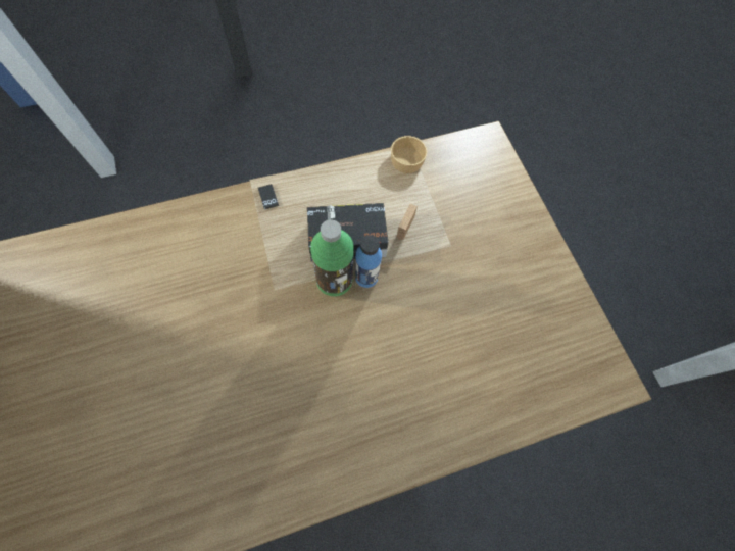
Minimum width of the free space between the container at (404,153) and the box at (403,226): 9.5 cm
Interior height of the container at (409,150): 2.9 cm
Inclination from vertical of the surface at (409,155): 90°
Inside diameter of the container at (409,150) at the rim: 7.0 cm
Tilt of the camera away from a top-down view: 23°
